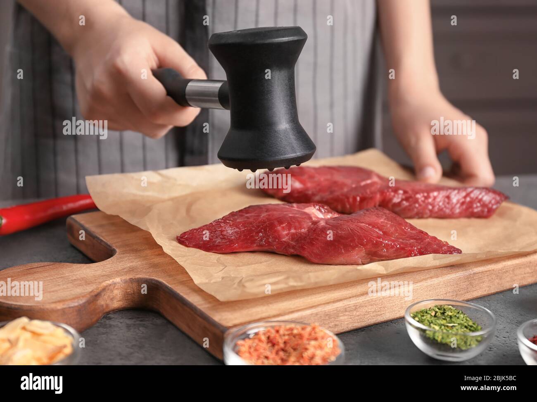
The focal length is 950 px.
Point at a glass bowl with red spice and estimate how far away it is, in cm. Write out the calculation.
Pixel: (282, 344)
Edges: (224, 343), (343, 346)
Span in the image = √((343 - 224)² + (346 - 343)²) = 119 px
Actual span ≈ 7.3 cm
Depth = focal length × actual span / span in the image = 950 × 7.3 / 119 = 58.3 cm
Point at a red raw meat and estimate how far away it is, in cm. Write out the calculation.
Pixel: (314, 234)
Edges: (181, 234), (458, 251)
Span in the image = √((458 - 181)² + (251 - 234)²) = 278 px
Actual span ≈ 21.3 cm
Depth = focal length × actual span / span in the image = 950 × 21.3 / 278 = 72.8 cm
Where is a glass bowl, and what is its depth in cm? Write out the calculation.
Pixel: (257, 327)
Edges: (224, 340), (343, 342)
Span in the image = √((343 - 224)² + (342 - 340)²) = 119 px
Actual span ≈ 7.3 cm
Depth = focal length × actual span / span in the image = 950 × 7.3 / 119 = 58.3 cm
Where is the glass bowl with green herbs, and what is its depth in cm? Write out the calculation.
Pixel: (449, 328)
Edges: (405, 322), (493, 333)
Span in the image = √((493 - 405)² + (333 - 322)²) = 89 px
Actual span ≈ 5.7 cm
Depth = focal length × actual span / span in the image = 950 × 5.7 / 89 = 60.8 cm
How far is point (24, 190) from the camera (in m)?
0.99
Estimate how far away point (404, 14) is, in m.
1.01
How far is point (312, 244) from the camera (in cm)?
70.7
